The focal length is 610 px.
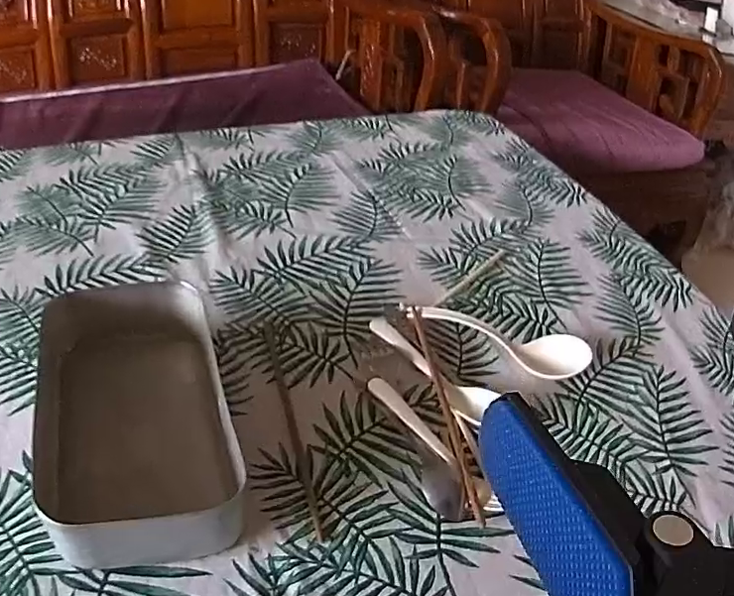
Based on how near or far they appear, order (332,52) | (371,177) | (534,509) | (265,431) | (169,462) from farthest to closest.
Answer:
(332,52), (371,177), (265,431), (169,462), (534,509)

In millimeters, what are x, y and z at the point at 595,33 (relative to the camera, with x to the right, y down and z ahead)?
(715, -747, 1606)

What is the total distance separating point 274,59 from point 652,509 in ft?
4.338

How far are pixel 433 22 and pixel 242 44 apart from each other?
592 mm

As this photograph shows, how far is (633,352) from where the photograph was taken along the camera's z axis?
1.738ft

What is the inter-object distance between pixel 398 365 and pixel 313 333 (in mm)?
76

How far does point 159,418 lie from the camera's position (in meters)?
0.411

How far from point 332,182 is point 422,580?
1.616 ft

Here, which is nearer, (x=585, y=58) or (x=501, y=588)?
(x=501, y=588)

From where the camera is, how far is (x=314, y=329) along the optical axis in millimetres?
513

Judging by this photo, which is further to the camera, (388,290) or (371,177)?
(371,177)

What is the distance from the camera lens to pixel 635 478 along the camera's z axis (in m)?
0.418

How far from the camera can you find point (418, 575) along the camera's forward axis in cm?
34.6

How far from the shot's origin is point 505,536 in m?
0.373

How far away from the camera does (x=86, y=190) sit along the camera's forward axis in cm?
64.7

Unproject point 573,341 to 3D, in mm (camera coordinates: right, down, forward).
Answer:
(178, 40, 502)

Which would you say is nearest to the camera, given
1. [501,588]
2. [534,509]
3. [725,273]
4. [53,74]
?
[534,509]

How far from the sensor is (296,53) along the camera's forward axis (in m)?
1.415

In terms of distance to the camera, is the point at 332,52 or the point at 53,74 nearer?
the point at 53,74

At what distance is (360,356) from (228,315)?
118mm

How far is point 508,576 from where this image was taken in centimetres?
35.0

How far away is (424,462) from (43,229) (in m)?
0.453

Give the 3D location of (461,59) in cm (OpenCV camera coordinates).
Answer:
(20.0, -45.6, 112.6)
